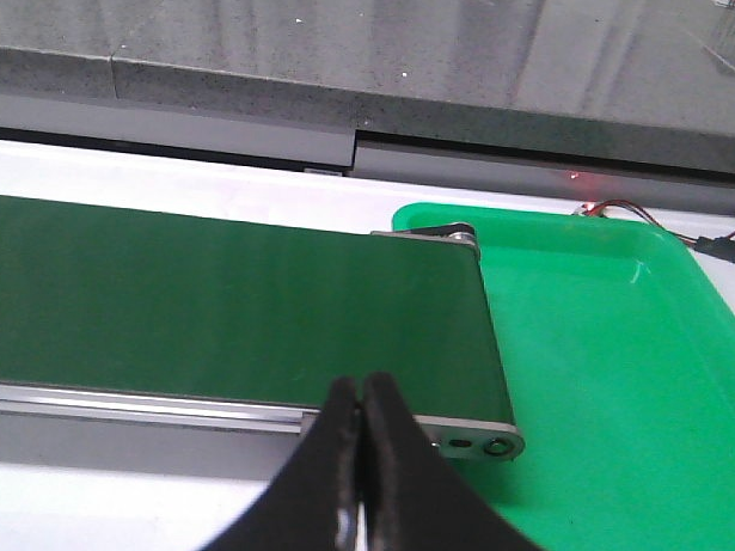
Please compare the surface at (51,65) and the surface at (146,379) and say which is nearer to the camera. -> the surface at (146,379)
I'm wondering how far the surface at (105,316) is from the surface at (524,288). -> approx. 32.5 centimeters
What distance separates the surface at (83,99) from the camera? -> approx. 53.6 centimeters
